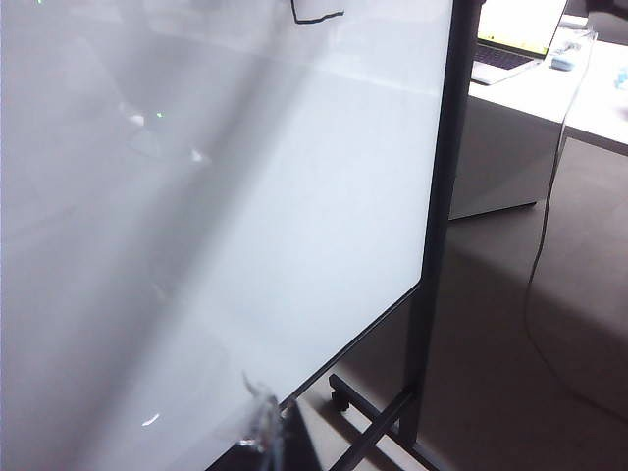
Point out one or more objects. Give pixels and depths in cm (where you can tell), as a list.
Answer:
- thin cable (545,226)
- white table (530,98): 105.0 cm
- laptop (510,40): 127.8 cm

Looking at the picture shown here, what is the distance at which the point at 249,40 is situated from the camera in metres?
0.315

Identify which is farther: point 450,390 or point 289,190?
point 450,390

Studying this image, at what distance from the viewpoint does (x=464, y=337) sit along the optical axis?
56.99 inches

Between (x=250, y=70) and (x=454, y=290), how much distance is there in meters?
1.418

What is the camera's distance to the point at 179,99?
296mm

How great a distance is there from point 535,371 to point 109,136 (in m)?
1.386

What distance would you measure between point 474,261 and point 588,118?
2.729 ft

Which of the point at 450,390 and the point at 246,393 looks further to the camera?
the point at 450,390

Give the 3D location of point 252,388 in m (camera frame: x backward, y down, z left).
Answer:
(-0.506, 0.172, 0.079)

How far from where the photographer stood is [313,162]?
1.370 feet

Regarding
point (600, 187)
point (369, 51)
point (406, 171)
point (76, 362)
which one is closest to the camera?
point (76, 362)

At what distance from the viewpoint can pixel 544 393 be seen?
4.197ft

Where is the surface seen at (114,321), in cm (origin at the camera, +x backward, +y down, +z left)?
(-33.6, 6.4, 15.6)

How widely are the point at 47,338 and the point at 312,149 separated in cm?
25.4

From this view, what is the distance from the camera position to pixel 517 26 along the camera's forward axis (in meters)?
1.256

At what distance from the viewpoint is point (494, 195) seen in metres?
1.836

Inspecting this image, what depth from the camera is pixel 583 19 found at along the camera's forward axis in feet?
4.626
